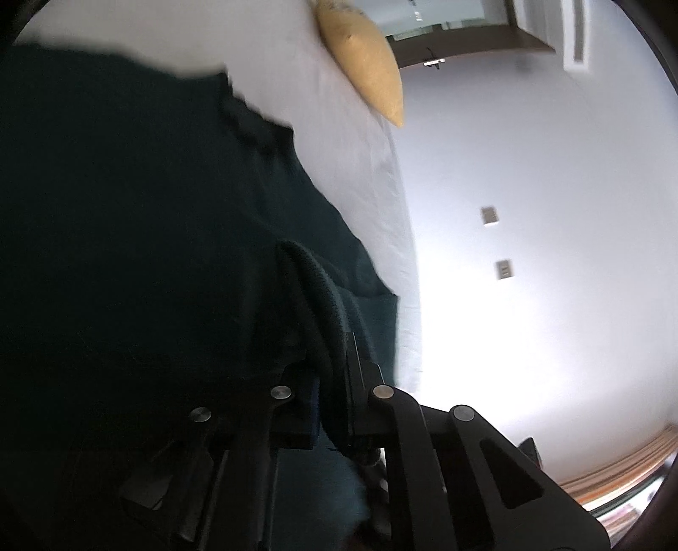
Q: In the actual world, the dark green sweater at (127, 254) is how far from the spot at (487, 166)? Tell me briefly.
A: Approximately 1.86 m.
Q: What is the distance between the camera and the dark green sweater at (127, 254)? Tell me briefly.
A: Somewhere near 0.08 m.
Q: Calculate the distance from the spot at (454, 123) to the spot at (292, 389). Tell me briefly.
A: Approximately 2.03 m.
